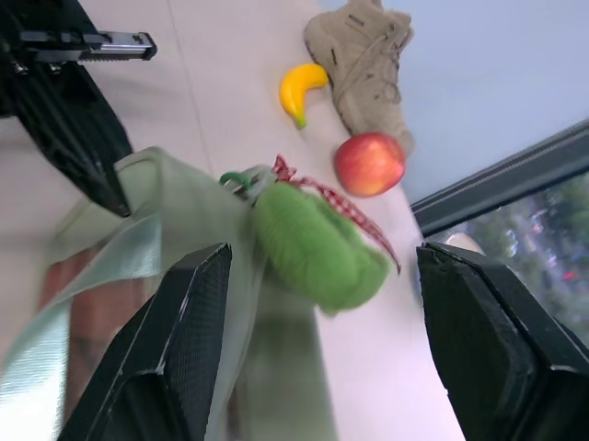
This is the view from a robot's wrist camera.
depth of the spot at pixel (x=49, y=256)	219 mm
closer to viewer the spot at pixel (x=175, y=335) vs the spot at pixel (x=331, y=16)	the spot at pixel (x=175, y=335)
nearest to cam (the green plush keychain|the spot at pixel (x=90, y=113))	the green plush keychain
